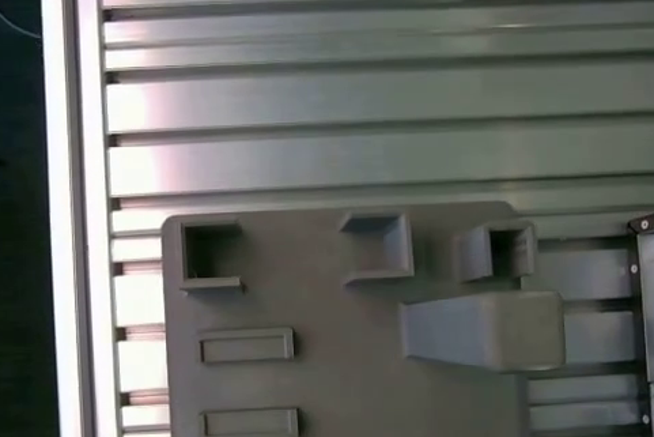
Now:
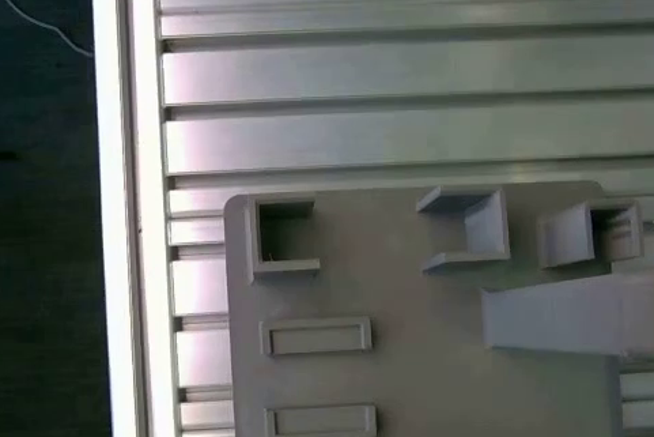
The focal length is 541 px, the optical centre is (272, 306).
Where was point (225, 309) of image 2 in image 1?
[163, 320]
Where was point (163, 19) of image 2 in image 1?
[108, 53]
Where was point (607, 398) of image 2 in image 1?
[514, 403]
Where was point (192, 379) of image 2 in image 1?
[134, 384]
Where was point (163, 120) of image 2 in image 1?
[107, 146]
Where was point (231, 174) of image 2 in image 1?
[171, 196]
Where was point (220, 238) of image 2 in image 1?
[160, 255]
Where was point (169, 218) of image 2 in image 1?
[112, 237]
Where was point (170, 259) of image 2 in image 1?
[113, 274]
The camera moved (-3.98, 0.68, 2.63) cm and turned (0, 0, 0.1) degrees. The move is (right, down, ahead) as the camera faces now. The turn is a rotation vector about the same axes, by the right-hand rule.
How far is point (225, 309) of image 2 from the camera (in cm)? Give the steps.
In image 1: (163, 320)
Lens distortion: small
With the camera's turn undone = (163, 320) rotated by (0, 0, -0.1) degrees = (163, 320)
Disparity in x = 163 − 225 = -62 px
Pixels from centre = 163 − 272 = -109 px
Depth = (focal length × move right − pixels from centre × move ahead) / disparity = (541 × (-3.98) − (-109) × 2.63) / (-62) = (-2153.18 − (-286.67)) / (-62) = -1866.51 / (-62) = 30.1 cm
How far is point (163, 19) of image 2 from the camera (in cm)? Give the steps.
In image 1: (108, 53)
Lens distortion: small
With the camera's turn undone = (108, 53) rotated by (0, 0, -0.1) degrees = (108, 53)
Disparity in x = 108 − 163 = -55 px
Pixels from centre = 108 − 272 = -164 px
Depth = (focal length × move right − pixels from centre × move ahead) / disparity = (541 × (-3.98) − (-164) × 2.63) / (-55) = (-2153.18 − (-431.32)) / (-55) = -1721.86 / (-55) = 31.3 cm
